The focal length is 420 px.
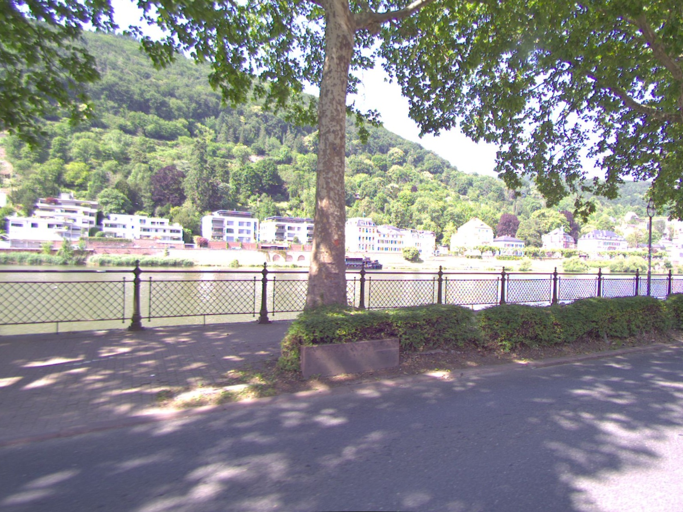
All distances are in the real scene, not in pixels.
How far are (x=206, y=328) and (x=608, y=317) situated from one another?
27.4ft

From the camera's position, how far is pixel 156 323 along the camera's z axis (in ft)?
28.3

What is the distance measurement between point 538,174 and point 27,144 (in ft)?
56.4

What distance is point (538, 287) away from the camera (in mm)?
13709

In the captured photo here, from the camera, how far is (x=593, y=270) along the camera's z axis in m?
14.9

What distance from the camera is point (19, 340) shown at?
23.1 feet

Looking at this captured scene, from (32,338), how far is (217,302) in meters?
3.09

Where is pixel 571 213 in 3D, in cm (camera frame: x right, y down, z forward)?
(940, -168, 1664)

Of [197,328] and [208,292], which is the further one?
[208,292]

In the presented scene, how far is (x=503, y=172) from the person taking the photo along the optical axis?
1594 centimetres

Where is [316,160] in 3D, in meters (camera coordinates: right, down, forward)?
(-0.37, -1.42, 6.53)

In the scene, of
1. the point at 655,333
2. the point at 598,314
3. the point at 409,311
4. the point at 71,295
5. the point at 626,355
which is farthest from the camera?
the point at 655,333

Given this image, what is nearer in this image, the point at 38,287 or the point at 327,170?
the point at 327,170

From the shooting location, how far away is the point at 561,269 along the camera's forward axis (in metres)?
14.1

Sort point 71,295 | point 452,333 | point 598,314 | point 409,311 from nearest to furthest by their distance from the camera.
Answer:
point 409,311 → point 452,333 → point 71,295 → point 598,314

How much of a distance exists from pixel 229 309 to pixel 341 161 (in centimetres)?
435

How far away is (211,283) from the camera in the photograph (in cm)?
898

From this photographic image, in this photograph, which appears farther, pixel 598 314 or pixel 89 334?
pixel 598 314

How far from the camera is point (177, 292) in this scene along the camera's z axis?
868cm

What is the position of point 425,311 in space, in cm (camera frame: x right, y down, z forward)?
(133, 84, 654)

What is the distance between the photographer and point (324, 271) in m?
6.51

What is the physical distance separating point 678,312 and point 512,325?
6.31 metres

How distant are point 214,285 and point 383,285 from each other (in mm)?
4200
